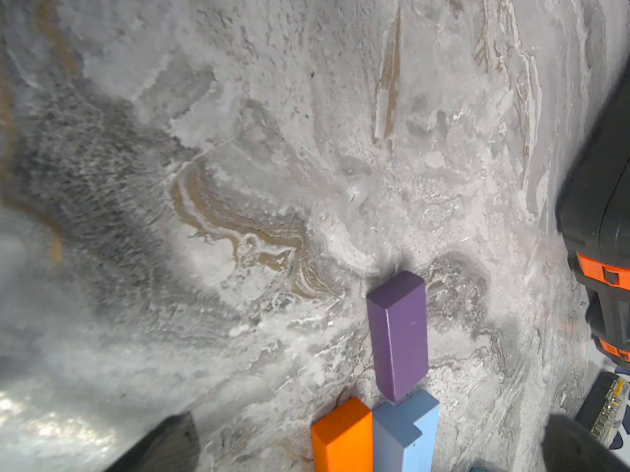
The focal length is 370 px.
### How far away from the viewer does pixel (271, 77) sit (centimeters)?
about 12.5 centimeters

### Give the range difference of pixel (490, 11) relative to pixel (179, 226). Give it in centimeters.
about 5.4 centimeters

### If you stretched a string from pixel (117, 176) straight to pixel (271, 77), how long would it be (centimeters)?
about 5.4 centimeters

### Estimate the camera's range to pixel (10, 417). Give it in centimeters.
about 11.3 centimeters

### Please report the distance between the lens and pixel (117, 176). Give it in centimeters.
about 11.0 centimeters

